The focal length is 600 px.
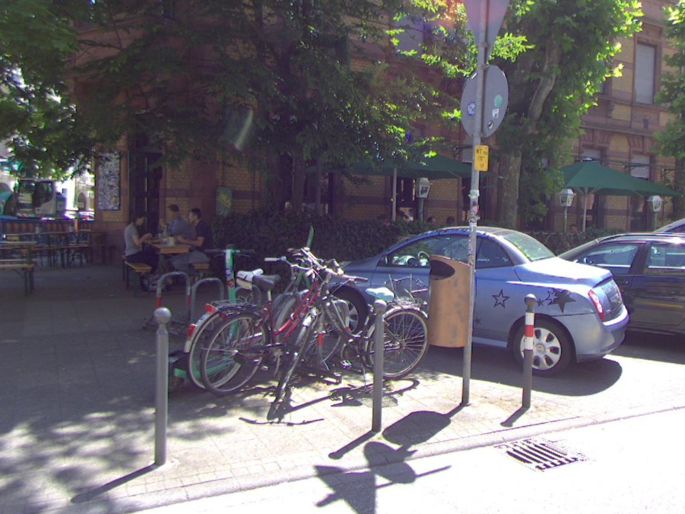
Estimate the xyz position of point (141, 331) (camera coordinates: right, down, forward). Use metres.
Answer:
(-2.30, 0.81, 6.99)

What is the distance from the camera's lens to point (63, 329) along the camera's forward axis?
7003 mm

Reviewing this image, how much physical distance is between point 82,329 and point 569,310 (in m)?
5.40

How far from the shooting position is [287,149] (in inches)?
365

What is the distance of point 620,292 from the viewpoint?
625 cm

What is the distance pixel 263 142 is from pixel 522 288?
440cm

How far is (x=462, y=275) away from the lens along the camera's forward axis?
486cm

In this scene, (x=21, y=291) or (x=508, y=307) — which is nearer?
(x=508, y=307)

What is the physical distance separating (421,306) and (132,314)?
4.06 m

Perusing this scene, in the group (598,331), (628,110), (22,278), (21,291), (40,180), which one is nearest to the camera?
(598,331)

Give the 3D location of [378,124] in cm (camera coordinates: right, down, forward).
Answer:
(62, -219, 1011)

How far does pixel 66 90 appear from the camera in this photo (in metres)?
8.60

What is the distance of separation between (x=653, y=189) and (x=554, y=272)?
42.7 feet

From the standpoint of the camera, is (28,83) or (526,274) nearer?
(526,274)

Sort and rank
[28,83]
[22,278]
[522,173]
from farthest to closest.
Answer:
1. [522,173]
2. [22,278]
3. [28,83]

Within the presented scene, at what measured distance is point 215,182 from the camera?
13724 mm

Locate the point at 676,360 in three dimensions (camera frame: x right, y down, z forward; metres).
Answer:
(3.82, 1.14, 6.67)

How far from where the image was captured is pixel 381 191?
15.6 meters

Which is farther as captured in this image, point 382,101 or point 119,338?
point 382,101

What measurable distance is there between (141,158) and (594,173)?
11.1 meters

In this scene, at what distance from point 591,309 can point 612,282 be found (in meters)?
0.49

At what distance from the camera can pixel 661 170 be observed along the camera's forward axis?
20.5m

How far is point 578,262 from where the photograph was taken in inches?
258
